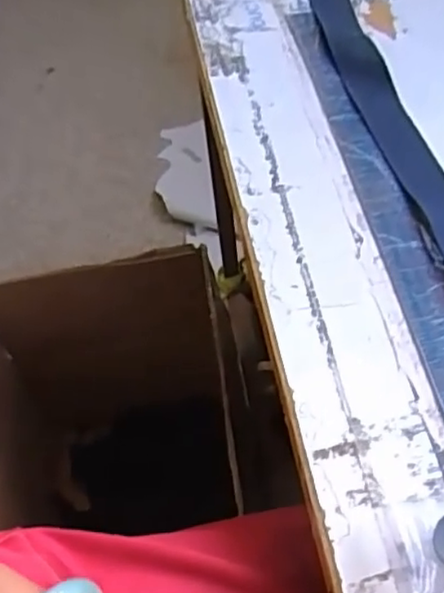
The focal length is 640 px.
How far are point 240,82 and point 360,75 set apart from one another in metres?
0.105

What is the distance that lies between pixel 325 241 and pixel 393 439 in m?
0.164

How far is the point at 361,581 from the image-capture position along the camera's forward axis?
32.0cm

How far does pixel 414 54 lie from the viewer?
2.145ft

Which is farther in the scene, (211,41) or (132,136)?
(132,136)

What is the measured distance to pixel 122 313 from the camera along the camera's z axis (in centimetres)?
100.9

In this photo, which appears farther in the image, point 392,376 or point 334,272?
point 334,272

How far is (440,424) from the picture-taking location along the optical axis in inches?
14.74

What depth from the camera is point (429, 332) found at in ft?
1.369

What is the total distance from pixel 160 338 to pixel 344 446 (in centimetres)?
70.4

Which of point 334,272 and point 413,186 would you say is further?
point 413,186

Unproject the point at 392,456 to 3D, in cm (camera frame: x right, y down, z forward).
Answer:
(10.2, 9.5, 36.6)

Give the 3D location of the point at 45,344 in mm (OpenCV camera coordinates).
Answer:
(-279, 83, 1057)

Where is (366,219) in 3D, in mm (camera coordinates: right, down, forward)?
(109, -54, 489)

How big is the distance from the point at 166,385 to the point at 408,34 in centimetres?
68.3

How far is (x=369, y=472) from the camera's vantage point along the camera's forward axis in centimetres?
35.9

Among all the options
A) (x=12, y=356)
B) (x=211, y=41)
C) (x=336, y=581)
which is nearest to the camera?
(x=336, y=581)

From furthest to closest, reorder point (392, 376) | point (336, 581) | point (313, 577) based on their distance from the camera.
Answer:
1. point (392, 376)
2. point (313, 577)
3. point (336, 581)

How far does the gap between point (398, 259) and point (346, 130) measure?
0.479 ft

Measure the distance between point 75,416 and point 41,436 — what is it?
81 millimetres

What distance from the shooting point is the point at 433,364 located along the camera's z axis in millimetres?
402

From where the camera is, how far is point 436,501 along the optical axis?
0.343 m

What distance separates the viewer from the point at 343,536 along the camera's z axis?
33.6cm
